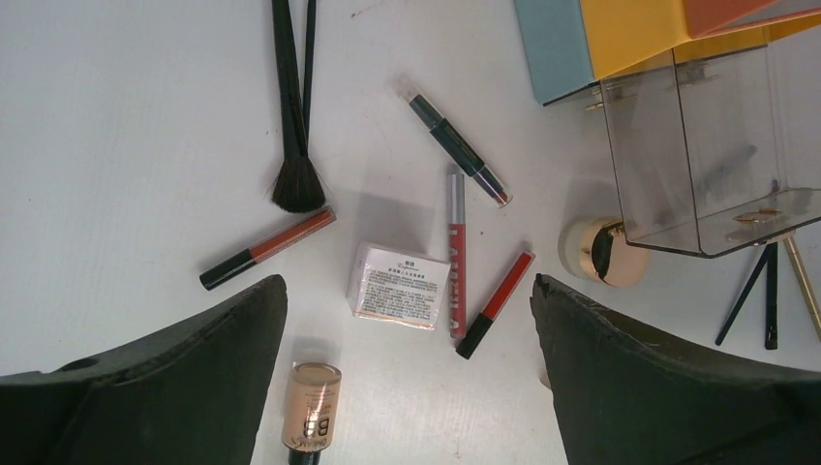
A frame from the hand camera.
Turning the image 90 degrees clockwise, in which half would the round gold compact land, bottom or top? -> Bottom.
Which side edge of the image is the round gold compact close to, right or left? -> Right.
